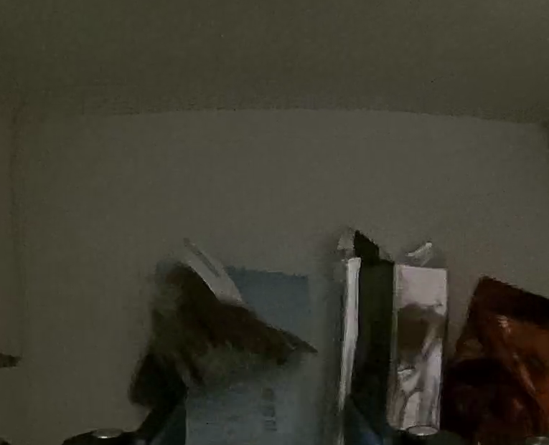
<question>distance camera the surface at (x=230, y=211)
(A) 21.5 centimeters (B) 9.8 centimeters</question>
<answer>A</answer>
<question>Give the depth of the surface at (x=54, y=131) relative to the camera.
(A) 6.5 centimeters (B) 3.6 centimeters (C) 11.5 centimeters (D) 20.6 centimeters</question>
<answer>D</answer>
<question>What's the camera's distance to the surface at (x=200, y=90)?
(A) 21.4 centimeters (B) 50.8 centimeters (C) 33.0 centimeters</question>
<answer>A</answer>
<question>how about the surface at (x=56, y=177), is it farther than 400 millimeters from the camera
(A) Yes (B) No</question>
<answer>B</answer>
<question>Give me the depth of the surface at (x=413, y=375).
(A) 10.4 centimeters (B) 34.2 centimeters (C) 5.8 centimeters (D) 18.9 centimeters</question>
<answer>D</answer>
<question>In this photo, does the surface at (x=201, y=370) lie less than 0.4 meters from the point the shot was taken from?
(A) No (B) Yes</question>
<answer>B</answer>
